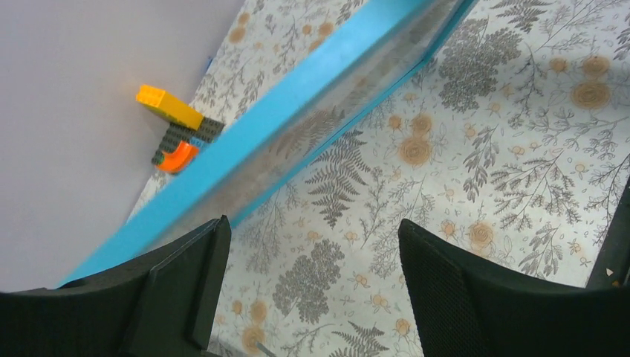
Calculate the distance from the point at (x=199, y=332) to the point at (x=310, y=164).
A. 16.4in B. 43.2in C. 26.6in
A
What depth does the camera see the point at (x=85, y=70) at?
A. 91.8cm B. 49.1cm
B
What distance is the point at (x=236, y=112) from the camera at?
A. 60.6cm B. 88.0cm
A
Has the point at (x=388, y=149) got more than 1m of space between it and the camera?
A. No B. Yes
A
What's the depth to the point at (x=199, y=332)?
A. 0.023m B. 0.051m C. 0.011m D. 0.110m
D
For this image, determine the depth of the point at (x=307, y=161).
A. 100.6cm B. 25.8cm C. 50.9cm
C
